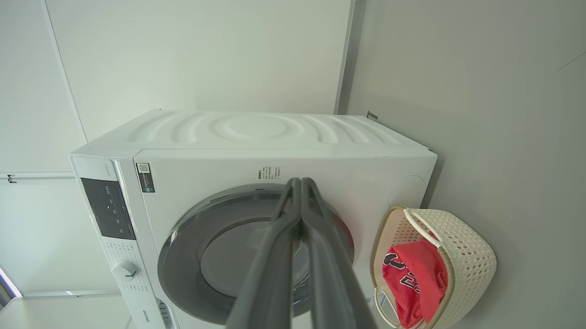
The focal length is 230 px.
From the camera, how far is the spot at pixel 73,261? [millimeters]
1217 mm
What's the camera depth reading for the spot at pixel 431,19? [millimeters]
511 mm
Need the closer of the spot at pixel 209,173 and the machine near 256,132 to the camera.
the spot at pixel 209,173
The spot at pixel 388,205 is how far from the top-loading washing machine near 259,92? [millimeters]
no top-loading washing machine in this image
